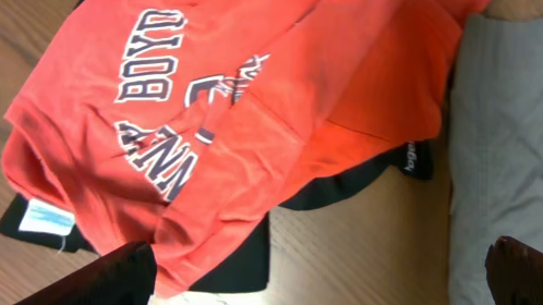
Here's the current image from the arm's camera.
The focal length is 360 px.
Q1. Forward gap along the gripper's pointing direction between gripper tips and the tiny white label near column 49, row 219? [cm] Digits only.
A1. 14.0

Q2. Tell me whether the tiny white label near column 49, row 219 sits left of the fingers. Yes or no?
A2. Yes

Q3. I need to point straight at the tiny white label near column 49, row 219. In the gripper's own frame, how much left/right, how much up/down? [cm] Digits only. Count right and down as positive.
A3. [-20.8, 10.5]

